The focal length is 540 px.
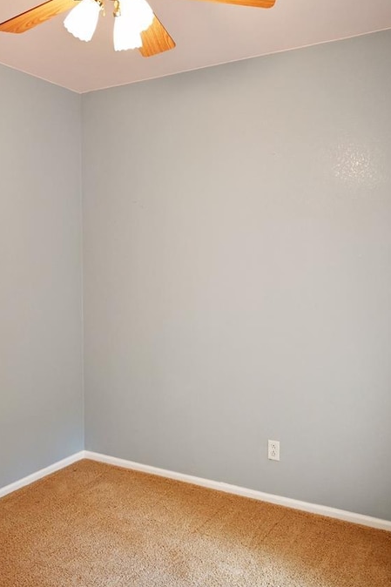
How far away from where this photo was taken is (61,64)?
3115mm

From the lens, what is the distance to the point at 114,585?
7.71 ft

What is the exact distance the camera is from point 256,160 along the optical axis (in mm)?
3134

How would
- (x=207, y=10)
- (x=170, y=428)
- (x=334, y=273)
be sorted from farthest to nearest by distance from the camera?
(x=170, y=428) → (x=334, y=273) → (x=207, y=10)

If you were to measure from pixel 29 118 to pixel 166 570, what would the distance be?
2637 mm

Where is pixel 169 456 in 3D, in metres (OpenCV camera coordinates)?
(-0.17, 1.05, 3.52)

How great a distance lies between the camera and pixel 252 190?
124 inches

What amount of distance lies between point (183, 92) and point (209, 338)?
4.99 ft

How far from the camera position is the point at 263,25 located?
2.67m

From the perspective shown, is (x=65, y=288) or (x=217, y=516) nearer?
(x=217, y=516)

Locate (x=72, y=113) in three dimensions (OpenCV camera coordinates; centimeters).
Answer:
(-84, -123, 366)

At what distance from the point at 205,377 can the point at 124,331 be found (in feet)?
2.13

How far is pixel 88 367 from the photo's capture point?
379cm

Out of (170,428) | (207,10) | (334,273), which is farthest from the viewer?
(170,428)

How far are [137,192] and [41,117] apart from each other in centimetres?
77

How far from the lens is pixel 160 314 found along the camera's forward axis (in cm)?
350

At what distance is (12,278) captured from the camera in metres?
3.25

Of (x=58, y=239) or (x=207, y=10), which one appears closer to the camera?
(x=207, y=10)

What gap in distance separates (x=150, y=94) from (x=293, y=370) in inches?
76.0

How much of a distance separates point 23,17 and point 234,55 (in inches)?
58.0

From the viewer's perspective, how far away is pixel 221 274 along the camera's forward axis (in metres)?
3.28

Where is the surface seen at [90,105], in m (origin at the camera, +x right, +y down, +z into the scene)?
(-0.73, -1.29, 3.69)
